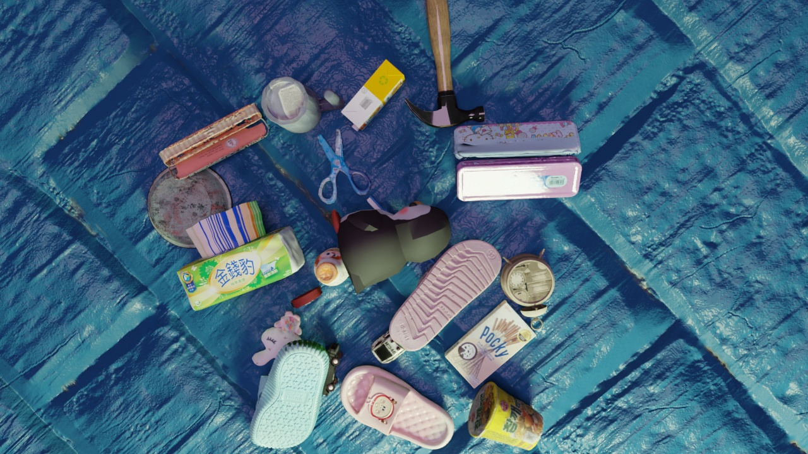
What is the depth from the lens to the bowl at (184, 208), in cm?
103.6
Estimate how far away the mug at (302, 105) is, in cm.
97.9
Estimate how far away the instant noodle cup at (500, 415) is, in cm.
102.0
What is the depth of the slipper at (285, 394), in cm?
102.8
